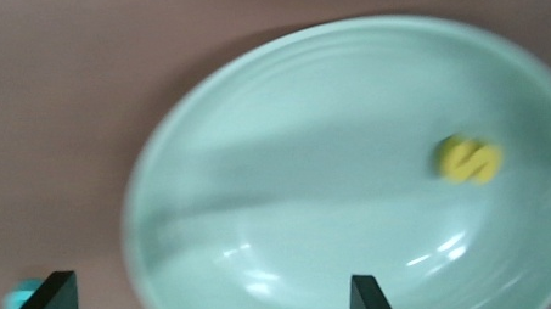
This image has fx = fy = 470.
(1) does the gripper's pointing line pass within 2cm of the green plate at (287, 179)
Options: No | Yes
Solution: No
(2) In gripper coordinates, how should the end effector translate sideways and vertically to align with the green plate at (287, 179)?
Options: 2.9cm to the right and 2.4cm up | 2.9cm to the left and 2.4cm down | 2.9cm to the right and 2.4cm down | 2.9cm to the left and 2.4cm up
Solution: 2.9cm to the right and 2.4cm up
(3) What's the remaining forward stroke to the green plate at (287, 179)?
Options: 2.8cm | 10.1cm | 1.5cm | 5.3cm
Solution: 5.3cm
